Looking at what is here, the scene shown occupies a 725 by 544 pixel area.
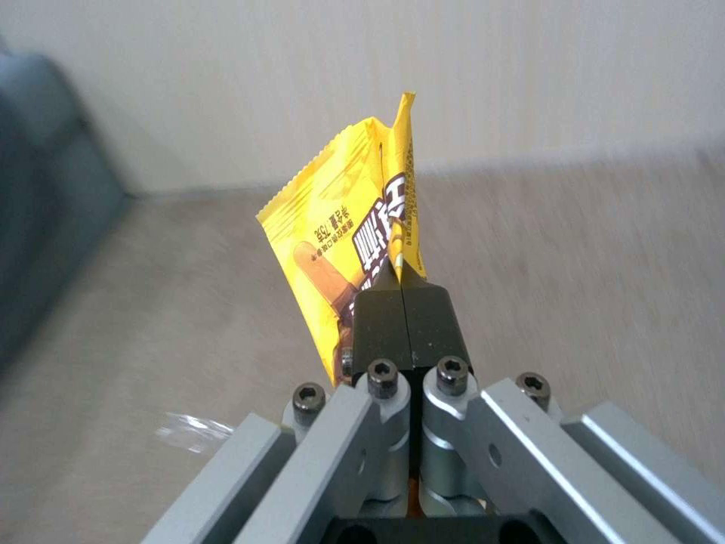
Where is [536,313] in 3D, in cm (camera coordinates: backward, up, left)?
(-50.8, -4.3, -24.1)

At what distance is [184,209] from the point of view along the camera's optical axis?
88.3 cm

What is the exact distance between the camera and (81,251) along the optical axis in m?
0.821

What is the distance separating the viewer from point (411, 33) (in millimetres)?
586

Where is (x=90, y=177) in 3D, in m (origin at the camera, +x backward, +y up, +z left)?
(-0.842, 0.166, 0.636)

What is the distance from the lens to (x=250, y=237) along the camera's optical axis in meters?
0.760

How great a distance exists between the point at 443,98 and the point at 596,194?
28.2cm

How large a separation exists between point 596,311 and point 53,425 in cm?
84.8

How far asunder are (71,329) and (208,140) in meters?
0.402

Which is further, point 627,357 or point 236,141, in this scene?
point 236,141

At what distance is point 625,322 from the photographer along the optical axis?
0.470 metres

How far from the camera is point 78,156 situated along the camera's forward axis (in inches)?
32.12

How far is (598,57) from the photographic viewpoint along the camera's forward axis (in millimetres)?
547

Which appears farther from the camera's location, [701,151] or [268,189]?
[268,189]

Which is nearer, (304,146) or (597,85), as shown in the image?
(597,85)

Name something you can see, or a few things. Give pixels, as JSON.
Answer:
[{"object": "yellow wrapper", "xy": [356, 250]}]

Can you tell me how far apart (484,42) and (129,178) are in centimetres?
87.6

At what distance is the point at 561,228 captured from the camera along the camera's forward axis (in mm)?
580
